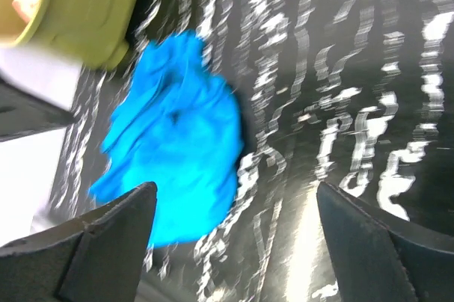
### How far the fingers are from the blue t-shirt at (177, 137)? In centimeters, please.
29.6 centimeters

